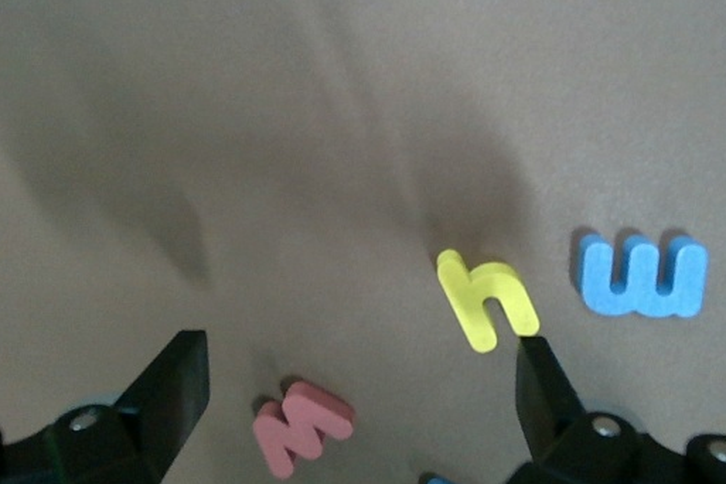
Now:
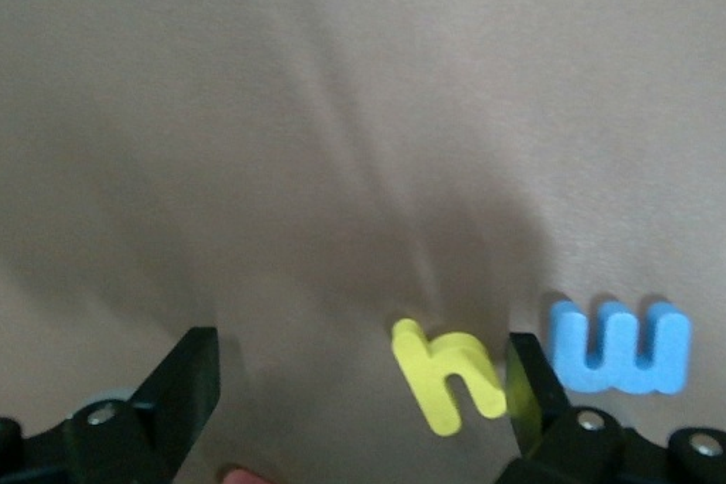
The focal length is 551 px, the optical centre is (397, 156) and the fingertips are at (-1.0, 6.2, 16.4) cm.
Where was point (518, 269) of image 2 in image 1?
[550, 206]
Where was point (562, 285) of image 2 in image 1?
[590, 220]
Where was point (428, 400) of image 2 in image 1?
[469, 321]
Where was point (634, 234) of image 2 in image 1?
[658, 174]
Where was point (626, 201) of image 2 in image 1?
[651, 144]
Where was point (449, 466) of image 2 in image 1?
[486, 378]
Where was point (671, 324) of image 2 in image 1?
[690, 256]
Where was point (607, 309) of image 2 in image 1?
[632, 241]
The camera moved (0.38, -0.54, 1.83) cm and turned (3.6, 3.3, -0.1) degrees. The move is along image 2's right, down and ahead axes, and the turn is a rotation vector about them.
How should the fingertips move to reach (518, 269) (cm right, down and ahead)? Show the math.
In image 1: (550, 206)
Lens distortion: small
Corrected for the turn = (550, 206) rotated by (-3.6, -3.3, 0.1) degrees = (517, 240)
Shift in y = 240 − 269 = -29 px
Pixels from centre = 240 − 156 = 84 px
Depth = (focal length × move down − pixels from centre × move ahead) ÷ shift = (551 × (-0.54) − 84 × 1.83) ÷ (-29) = (-297.54 − 153.72) ÷ (-29) = -451.26 ÷ (-29) = 15.6 cm
Right of the camera = (x − centre x) × depth ÷ focal length = (518 − 397) × 15.6 ÷ 551 = 3.4 cm
Down from the camera = (y − centre y) × depth ÷ focal length = (269 − 156) × 15.6 ÷ 551 = 3.2 cm
From the fingertips = (right, down, depth) − fingertips = (3.4, 3.2, 15.6) − (-1.0, 6.2, 16.4) = (4.4, -3.0, -0.8) cm
Between the fingers? no
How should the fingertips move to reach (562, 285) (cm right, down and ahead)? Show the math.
In image 1: (590, 220)
Lens distortion: small
Corrected for the turn = (590, 220) rotated by (-3.6, -3.3, 0.1) degrees = (556, 254)
Shift in y = 254 − 285 = -31 px
Pixels from centre = 254 − 156 = 98 px
Depth = (focal length × move down − pixels from centre × move ahead) ÷ shift = (551 × (-0.54) − 98 × 1.83) ÷ (-31) = (-297.54 − 179.34) ÷ (-31) = -476.88 ÷ (-31) = 15.4 cm
Right of the camera = (x − centre x) × depth ÷ focal length = (562 − 397) × 15.4 ÷ 551 = 4.6 cm
Down from the camera = (y − centre y) × depth ÷ focal length = (285 − 156) × 15.4 ÷ 551 = 3.6 cm
From the fingertips = (right, down, depth) − fingertips = (4.6, 3.6, 15.4) − (-1.0, 6.2, 16.4) = (5.6, -2.6, -1.0) cm
Between the fingers? no
